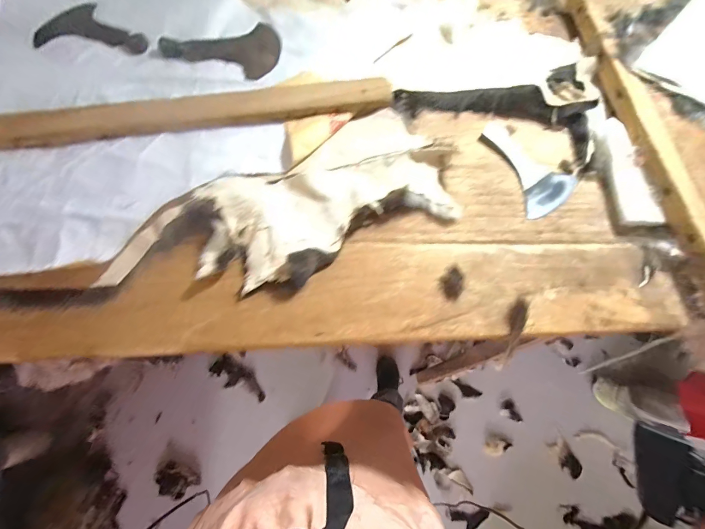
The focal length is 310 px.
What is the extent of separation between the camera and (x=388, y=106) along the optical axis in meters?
0.401

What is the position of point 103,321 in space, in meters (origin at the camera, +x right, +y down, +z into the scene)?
(-0.257, 0.059, 0.317)

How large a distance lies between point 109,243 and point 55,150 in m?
0.155

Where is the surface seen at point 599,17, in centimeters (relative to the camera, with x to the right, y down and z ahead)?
(36.5, -36.5, 45.4)

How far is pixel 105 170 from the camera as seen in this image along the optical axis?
365 mm

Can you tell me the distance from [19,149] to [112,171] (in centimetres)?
11.9

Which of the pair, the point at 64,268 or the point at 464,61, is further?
the point at 464,61

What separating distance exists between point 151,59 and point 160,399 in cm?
107.7

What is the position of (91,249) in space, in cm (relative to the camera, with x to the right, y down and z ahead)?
(-27.8, -1.5, 32.6)

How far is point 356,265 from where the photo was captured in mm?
358

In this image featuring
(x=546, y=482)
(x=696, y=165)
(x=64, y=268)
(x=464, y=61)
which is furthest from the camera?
(x=546, y=482)

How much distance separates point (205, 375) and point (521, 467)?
114.5 centimetres

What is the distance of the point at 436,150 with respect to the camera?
385 millimetres

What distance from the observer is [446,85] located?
0.449 meters

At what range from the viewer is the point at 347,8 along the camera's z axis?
486 mm

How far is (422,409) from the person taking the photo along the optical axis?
1099 mm

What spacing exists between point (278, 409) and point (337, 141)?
1.009m

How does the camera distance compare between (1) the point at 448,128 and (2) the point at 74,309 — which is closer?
(2) the point at 74,309

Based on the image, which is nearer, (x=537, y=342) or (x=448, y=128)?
(x=448, y=128)

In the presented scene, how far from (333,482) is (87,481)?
1083 mm

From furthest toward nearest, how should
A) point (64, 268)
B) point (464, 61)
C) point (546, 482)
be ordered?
point (546, 482), point (464, 61), point (64, 268)

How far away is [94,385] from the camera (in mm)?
1082

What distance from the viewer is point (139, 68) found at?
0.428 metres
